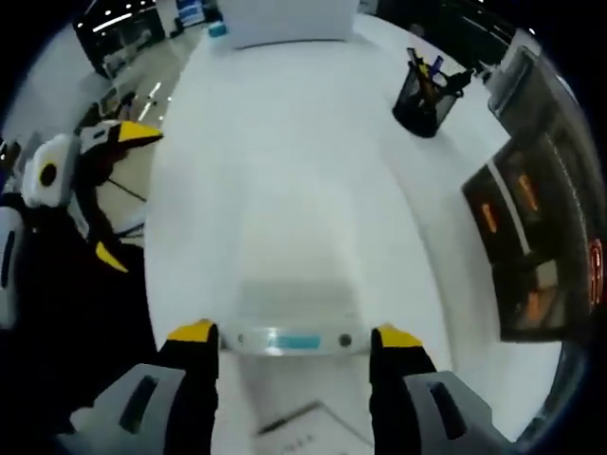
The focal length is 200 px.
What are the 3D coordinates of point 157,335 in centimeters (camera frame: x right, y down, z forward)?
(-15.1, 10.9, 15.7)

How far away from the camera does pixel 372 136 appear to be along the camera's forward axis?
0.234 meters

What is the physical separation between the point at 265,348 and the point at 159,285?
0.150 meters

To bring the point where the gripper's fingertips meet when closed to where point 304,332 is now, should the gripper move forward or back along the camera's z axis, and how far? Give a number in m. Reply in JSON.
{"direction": "back", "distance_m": 0.021}

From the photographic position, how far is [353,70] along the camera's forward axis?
302mm

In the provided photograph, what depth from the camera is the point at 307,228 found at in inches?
7.60

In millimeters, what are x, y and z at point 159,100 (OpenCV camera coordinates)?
(-1636, -1580, 1558)

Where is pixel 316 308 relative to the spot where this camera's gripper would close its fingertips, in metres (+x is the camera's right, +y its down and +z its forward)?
(0.005, 0.011, 0.042)

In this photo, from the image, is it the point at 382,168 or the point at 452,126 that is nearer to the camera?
the point at 382,168

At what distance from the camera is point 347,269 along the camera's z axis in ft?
0.591

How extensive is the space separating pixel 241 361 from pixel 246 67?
0.505m

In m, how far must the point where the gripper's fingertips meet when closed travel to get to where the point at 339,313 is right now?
0.050

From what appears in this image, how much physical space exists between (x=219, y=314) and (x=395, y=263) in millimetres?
175

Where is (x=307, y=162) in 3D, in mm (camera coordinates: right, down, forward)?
(11, -81, 218)

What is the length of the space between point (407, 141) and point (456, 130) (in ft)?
0.524

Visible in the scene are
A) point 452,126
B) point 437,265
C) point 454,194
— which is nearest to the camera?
point 437,265

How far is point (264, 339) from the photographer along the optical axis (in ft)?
0.338

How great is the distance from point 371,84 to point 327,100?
12.1cm

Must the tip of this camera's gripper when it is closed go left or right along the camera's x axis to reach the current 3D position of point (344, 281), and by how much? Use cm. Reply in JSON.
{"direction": "right", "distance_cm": 3.1}

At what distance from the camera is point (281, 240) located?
0.190 meters

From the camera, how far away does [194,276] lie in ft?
0.587

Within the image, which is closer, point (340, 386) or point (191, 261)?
point (340, 386)

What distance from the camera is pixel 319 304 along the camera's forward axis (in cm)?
17.1

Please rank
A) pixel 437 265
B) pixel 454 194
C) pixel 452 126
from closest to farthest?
1. pixel 437 265
2. pixel 454 194
3. pixel 452 126

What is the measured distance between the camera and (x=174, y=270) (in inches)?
7.11

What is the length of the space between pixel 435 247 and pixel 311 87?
12.02 inches
